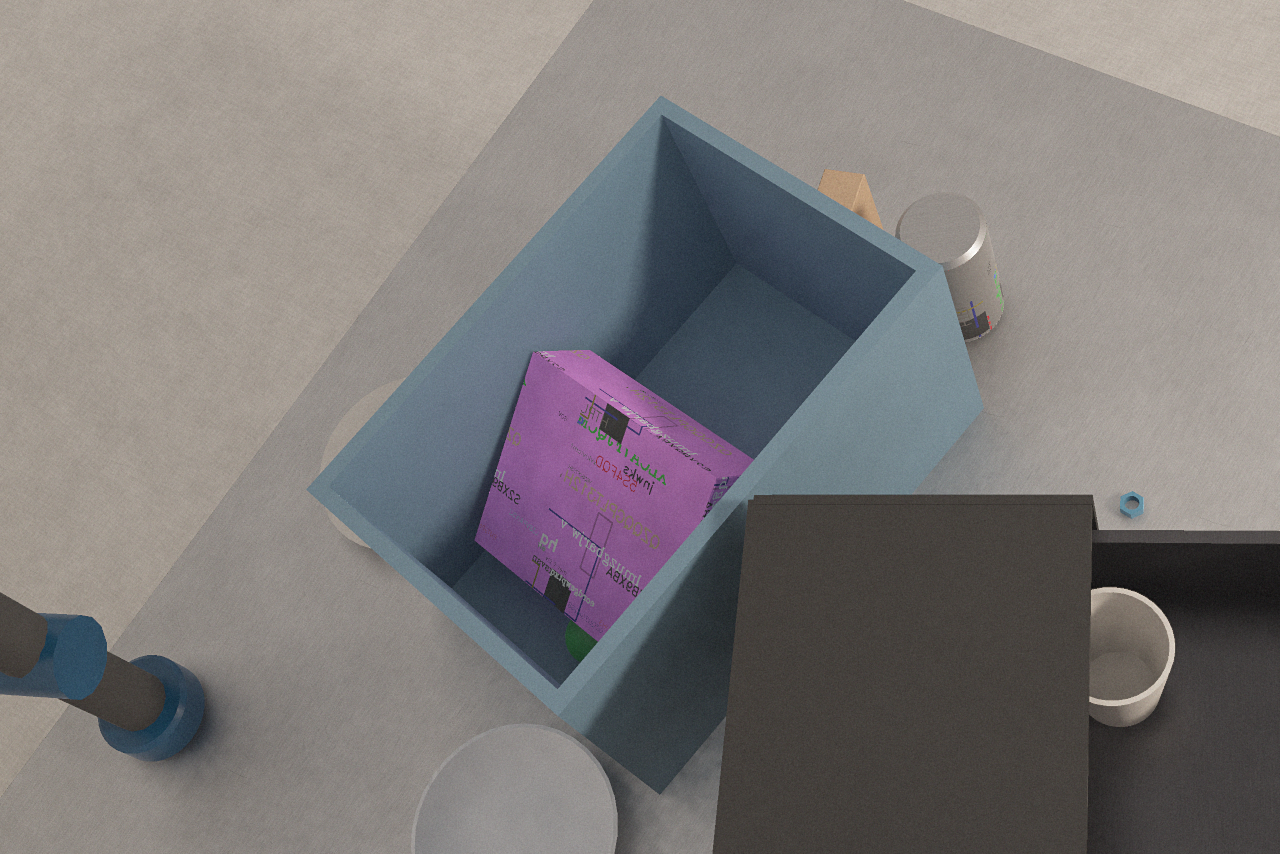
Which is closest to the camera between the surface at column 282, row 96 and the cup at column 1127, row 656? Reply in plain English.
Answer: The cup at column 1127, row 656.
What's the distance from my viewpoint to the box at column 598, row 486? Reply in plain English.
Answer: Close to 1.22 metres.
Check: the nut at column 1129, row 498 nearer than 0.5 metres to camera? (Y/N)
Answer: N
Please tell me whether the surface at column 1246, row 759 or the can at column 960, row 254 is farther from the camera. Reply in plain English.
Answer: The can at column 960, row 254 lies farther out.
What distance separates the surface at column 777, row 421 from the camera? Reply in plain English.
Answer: Its depth is about 1.33 metres.
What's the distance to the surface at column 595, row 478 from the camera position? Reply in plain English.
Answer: 1.22 metres from the camera.
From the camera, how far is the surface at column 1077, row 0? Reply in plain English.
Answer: 2.24 metres.
